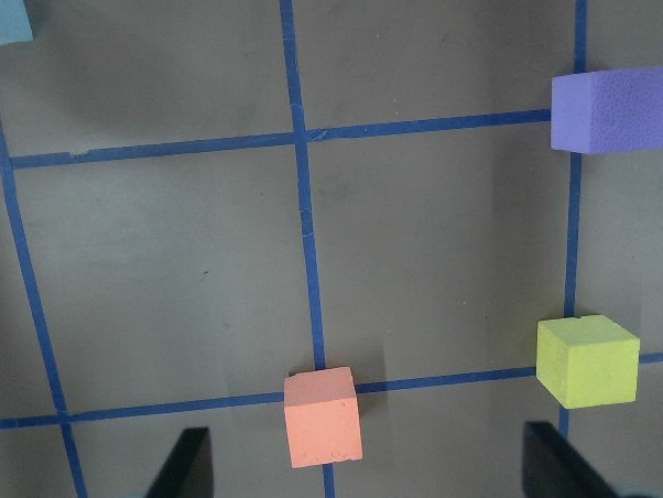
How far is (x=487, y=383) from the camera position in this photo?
49.6cm

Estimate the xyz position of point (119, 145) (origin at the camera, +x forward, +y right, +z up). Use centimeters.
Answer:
(42.1, -17.5, 8.5)

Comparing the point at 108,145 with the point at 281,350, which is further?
the point at 281,350

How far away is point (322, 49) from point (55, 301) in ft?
1.040

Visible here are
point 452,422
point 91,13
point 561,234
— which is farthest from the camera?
point 452,422

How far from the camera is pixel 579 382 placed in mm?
433

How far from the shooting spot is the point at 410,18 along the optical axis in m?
0.410

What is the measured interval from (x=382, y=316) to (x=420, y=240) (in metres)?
0.078

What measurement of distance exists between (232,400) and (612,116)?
0.398 m

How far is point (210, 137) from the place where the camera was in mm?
424

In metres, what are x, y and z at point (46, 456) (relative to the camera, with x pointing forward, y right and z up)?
(0.488, -0.275, -0.200)

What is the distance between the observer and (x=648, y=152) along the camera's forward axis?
0.449 m

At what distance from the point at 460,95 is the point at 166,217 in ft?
0.881

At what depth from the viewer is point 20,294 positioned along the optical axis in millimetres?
448

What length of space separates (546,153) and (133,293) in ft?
1.251

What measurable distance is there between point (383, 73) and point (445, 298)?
20.5 centimetres

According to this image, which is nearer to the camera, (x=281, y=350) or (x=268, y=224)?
(x=268, y=224)

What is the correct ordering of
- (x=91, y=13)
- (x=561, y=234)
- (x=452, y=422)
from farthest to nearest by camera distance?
(x=452, y=422)
(x=561, y=234)
(x=91, y=13)

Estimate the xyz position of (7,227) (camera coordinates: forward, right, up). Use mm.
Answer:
(433, -276, 18)

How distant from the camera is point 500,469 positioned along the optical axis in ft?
1.709

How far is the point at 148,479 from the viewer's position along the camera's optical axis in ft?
1.643

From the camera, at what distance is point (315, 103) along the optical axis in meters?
0.422

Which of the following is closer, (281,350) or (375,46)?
(375,46)
